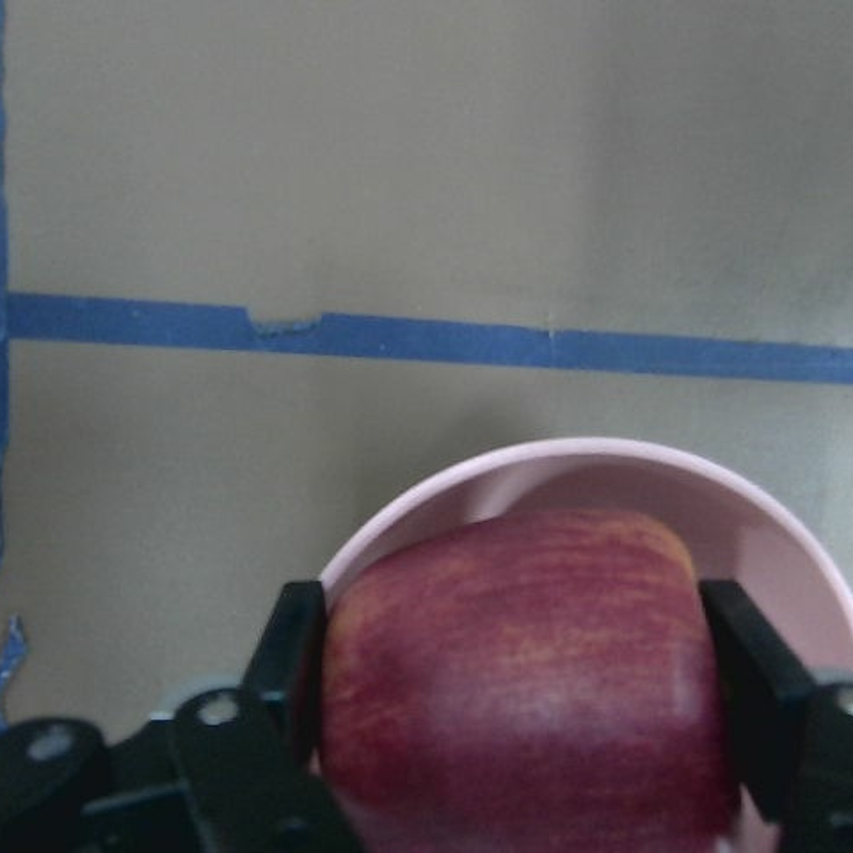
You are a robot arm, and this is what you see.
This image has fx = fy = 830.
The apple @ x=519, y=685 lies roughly 0.038 meters from the fingertips.
